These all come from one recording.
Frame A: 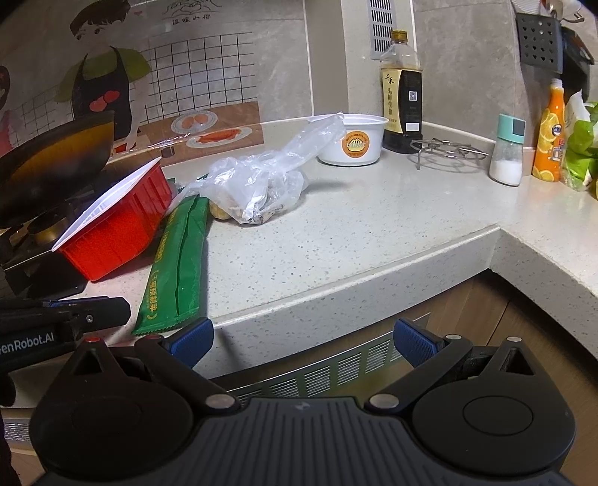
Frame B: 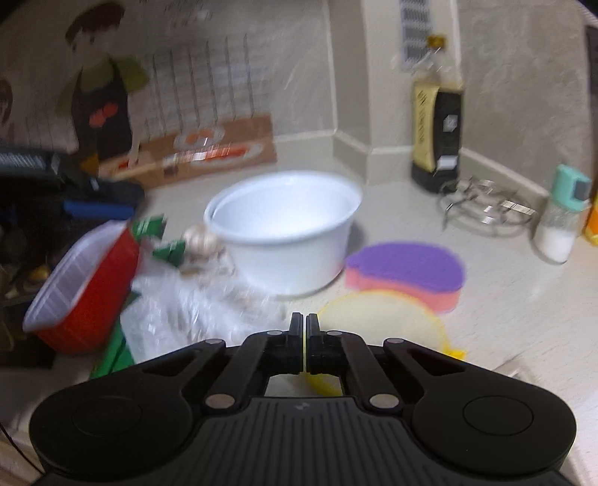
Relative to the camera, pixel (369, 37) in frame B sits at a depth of 14 inches.
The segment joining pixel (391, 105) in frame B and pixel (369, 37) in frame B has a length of 5 inches.
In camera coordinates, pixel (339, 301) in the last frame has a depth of 9 inches.
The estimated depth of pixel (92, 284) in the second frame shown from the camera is 8 inches.
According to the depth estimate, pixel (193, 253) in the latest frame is 12 inches from the camera.
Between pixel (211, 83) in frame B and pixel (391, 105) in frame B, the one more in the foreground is pixel (391, 105) in frame B.
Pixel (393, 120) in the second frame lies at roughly 17 inches from the camera.
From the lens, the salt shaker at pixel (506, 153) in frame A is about 14 inches away.
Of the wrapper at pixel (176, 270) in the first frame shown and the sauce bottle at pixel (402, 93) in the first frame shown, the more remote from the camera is the sauce bottle.
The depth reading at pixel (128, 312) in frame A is 6 inches.
